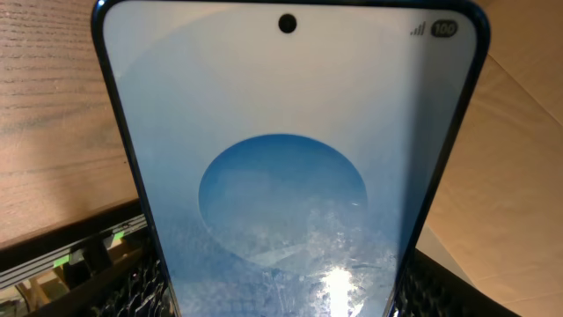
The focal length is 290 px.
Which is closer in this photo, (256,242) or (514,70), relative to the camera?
(256,242)

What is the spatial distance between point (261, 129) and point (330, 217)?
31 mm

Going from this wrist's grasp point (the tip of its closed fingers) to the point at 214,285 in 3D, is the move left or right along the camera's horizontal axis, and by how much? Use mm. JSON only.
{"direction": "left", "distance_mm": 21}

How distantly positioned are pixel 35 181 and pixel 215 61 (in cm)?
24.7

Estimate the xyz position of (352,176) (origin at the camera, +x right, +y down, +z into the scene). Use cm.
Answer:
(1.7, 0.4, 7.2)

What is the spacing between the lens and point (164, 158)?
7.0 centimetres

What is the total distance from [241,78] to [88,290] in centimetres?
5.8

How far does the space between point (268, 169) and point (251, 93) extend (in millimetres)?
19

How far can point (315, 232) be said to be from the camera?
0.080 meters

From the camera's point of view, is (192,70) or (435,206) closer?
(192,70)

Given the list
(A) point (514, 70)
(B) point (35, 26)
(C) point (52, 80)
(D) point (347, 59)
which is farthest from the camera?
(A) point (514, 70)

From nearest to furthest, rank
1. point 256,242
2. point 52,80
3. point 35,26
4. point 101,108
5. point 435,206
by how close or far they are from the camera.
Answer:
point 256,242 → point 35,26 → point 52,80 → point 101,108 → point 435,206

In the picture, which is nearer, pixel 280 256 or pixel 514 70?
pixel 280 256

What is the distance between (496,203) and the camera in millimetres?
744

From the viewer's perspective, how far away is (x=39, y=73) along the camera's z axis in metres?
0.153

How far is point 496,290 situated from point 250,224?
1.005 meters

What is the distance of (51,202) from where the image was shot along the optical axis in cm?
26.0

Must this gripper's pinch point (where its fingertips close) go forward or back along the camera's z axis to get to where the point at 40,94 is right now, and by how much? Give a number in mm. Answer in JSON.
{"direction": "forward", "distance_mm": 69}

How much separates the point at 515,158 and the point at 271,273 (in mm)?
835

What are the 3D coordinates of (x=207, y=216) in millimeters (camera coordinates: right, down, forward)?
(-21, 16, 78)

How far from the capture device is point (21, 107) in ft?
0.537

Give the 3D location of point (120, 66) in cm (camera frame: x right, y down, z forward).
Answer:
(-3.5, -2.0, 6.2)

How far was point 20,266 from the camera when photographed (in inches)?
11.63

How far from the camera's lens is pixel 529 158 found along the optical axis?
2.217 feet

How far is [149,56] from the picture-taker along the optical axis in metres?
0.061

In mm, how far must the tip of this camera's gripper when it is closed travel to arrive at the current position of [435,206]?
892

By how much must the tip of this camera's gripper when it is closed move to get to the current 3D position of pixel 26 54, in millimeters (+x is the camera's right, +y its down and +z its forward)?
(-127, -86, 46)
